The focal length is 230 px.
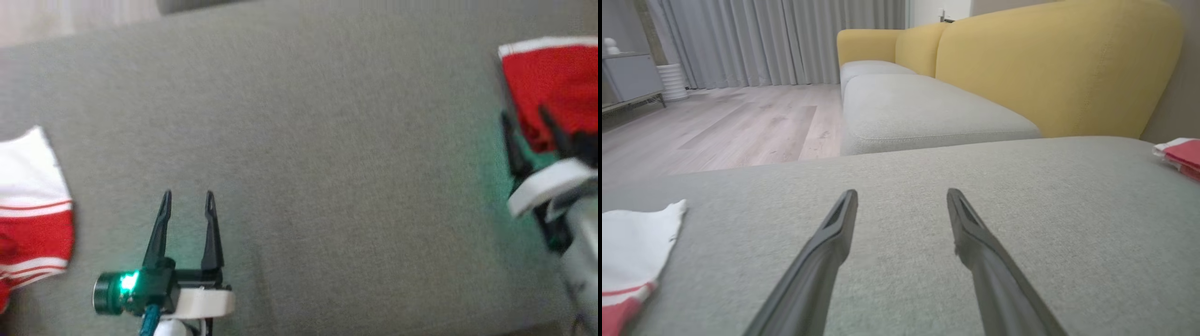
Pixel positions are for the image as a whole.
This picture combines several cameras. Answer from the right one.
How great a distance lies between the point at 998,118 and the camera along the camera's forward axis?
663 mm

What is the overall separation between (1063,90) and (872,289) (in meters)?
0.761

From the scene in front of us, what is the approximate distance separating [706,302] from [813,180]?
0.530 ft

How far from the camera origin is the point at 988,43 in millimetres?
950

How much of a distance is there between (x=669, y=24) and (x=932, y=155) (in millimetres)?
3999

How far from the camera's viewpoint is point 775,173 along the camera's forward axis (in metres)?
0.305

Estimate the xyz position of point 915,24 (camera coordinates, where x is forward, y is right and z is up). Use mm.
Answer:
(2746, 162, 1894)

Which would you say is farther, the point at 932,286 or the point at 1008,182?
the point at 1008,182

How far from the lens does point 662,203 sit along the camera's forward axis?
0.791 feet

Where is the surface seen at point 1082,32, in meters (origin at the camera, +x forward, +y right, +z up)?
(0.575, 0.477, 0.385)

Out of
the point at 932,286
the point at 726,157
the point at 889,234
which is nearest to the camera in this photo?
the point at 932,286

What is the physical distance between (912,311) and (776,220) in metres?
0.154

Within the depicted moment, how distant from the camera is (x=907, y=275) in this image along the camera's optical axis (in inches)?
6.56

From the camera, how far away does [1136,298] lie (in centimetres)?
15.3

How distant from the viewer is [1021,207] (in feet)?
0.769

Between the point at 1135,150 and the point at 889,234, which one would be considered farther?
the point at 1135,150

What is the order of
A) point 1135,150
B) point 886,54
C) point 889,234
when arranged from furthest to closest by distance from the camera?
point 886,54 → point 1135,150 → point 889,234

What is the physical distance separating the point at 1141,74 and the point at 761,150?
1.584 metres

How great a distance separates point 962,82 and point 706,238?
1.237 meters

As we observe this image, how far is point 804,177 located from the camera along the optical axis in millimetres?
292

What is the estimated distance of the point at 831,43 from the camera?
10.062 feet

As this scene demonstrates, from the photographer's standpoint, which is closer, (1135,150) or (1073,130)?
(1135,150)

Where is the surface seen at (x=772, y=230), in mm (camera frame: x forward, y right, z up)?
(205, -118, -47)
